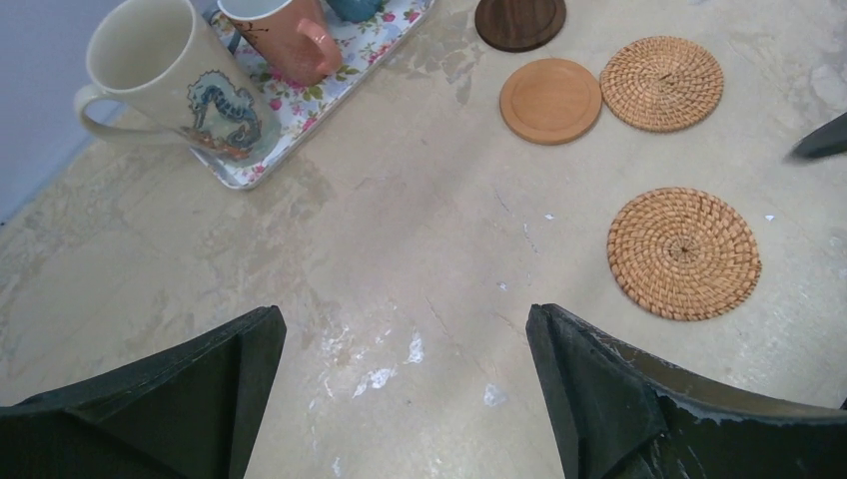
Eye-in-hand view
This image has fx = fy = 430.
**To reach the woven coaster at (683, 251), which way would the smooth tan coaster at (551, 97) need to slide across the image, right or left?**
Right.

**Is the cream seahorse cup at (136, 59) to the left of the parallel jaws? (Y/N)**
Y.

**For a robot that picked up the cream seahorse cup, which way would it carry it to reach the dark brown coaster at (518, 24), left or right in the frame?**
Right.

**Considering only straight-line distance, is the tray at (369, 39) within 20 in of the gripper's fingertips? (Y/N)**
Y.

